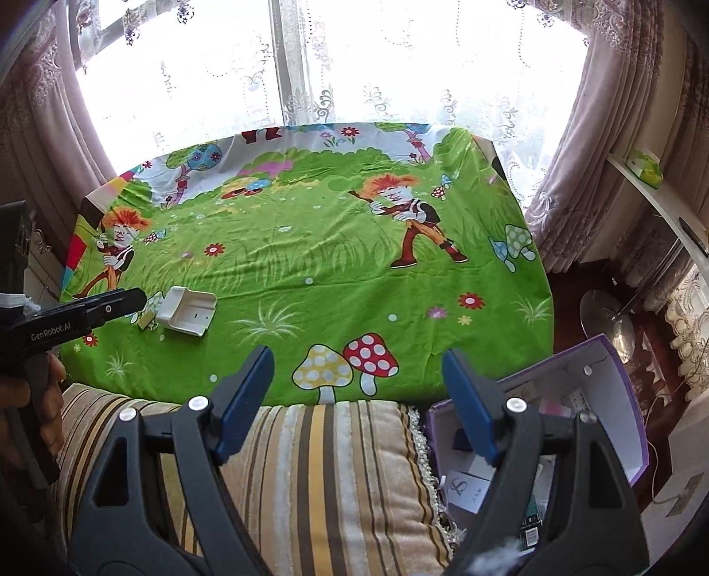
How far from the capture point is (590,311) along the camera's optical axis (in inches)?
37.49

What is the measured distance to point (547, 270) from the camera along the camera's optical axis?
100.0cm

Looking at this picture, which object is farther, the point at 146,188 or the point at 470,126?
the point at 470,126

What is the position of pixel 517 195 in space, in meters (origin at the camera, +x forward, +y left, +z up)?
(0.961, -0.662, 0.335)

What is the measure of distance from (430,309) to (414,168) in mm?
355

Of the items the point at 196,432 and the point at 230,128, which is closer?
the point at 196,432

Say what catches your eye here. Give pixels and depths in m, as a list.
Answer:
- striped cushion [319,478]: 0.151 m

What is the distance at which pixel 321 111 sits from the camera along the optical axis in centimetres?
61.7

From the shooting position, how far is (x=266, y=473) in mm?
148

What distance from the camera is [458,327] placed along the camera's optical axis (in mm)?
310

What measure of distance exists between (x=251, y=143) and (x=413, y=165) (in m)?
0.406

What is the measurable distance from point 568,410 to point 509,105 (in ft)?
2.704

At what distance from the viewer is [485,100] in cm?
63.1

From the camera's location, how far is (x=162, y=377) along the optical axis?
26.5 cm

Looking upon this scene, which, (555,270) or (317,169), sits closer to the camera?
(317,169)

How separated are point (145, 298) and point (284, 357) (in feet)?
0.552

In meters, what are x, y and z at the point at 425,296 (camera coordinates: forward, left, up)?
(0.342, -0.085, -0.027)

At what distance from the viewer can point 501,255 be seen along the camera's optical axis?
36.7 centimetres
